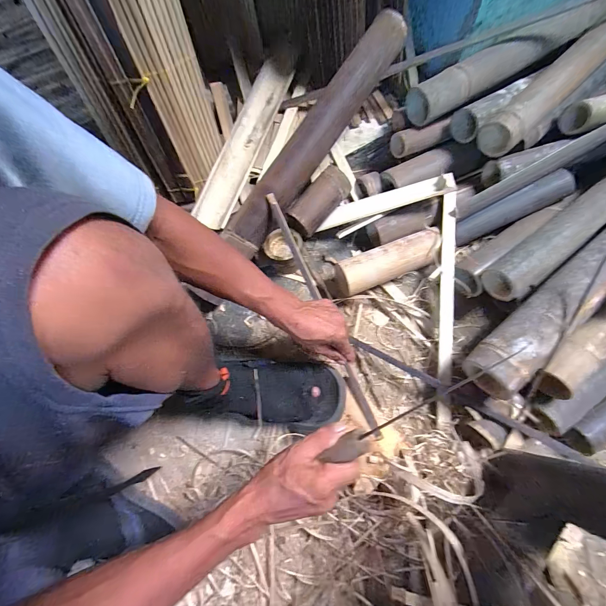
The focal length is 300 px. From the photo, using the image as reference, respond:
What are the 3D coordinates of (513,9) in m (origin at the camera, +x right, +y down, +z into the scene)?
(0.437, -0.608, 0.608)

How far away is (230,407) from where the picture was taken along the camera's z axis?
52.0cm

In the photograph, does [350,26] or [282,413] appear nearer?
[282,413]

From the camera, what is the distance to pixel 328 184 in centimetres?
60.4

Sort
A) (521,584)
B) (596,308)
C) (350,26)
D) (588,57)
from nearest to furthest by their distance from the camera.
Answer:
(521,584) → (596,308) → (588,57) → (350,26)

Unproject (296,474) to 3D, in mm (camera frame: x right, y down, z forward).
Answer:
(-7, 189, 334)

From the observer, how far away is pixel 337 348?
1.633ft

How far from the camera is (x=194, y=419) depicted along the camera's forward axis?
580 mm

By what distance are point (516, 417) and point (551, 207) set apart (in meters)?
0.43

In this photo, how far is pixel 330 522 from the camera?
0.49 metres

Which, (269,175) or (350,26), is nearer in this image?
(269,175)

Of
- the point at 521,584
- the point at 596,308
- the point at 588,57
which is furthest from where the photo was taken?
the point at 588,57

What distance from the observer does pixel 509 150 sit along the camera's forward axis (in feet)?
1.83

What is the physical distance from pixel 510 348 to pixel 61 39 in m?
0.80

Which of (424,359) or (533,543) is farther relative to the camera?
(424,359)

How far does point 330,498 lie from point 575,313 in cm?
45.5

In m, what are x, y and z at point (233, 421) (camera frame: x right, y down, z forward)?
(-0.127, 0.220, 0.574)

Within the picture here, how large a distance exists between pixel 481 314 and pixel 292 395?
42.2 cm

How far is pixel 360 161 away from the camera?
73.4 centimetres

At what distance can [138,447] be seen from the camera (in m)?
0.57

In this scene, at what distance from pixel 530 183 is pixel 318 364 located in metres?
0.56

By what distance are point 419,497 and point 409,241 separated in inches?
17.34

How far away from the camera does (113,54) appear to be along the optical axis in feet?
1.48
